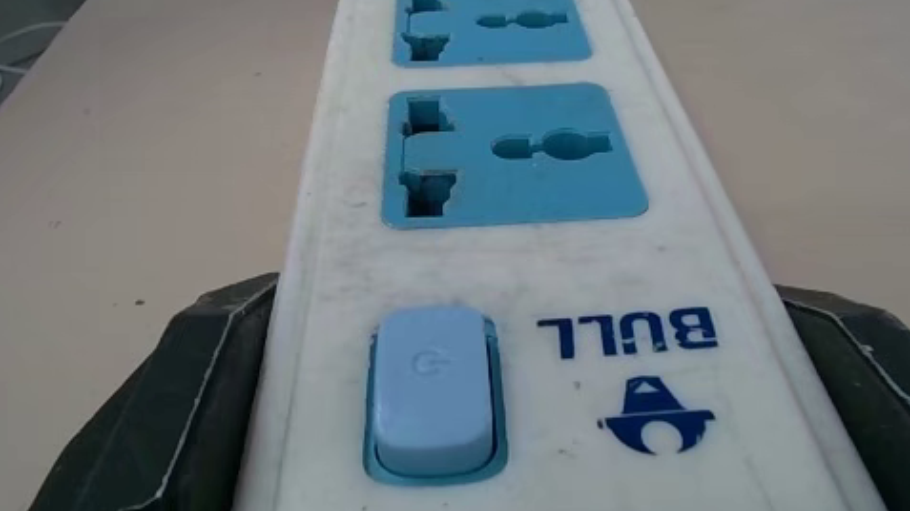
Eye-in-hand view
Operator: Longest visible extent of the blue switch (millimetres)? Answer in JSON.
Robot: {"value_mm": 16}
Operator: Planning a pinch grasp on the blue switch: how wide is it (millimetres)? Answer in JSON.
Robot: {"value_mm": 11}
Operator: What's the depth of the power strip in this frame (millimetres)? Answer in JSON.
Robot: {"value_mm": 71}
